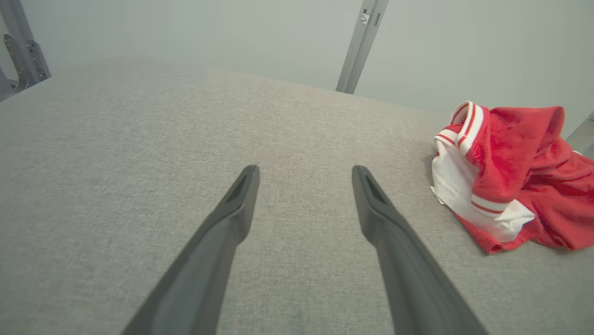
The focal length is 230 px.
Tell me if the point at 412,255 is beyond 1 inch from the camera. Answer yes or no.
yes
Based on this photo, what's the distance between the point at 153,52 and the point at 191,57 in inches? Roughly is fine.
4 inches
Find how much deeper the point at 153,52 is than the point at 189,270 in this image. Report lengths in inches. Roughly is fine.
23 inches
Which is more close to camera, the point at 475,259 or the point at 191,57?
the point at 475,259
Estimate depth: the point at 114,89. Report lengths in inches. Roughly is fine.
11 inches
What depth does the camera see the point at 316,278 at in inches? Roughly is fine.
7 inches
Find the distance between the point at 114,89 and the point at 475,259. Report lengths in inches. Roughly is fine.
18 inches
